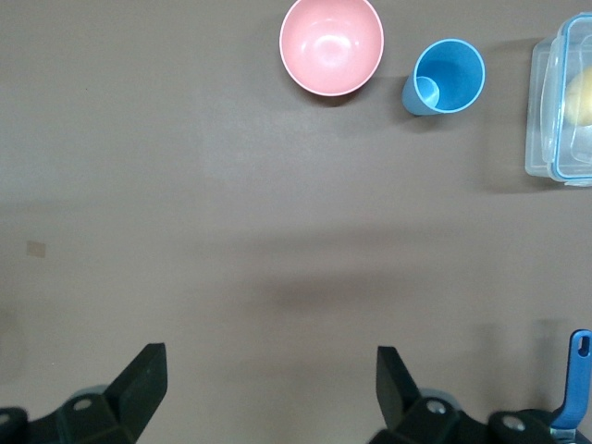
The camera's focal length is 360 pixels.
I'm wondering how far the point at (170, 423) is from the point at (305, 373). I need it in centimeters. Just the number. 24.6
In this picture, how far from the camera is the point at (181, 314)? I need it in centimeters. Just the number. 57.2
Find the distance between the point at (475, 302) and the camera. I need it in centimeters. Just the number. 56.1
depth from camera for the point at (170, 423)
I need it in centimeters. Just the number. 59.8
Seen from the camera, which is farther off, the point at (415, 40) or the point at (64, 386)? point at (64, 386)
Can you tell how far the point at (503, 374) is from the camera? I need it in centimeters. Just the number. 57.6
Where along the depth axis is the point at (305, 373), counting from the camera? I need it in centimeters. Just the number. 58.1
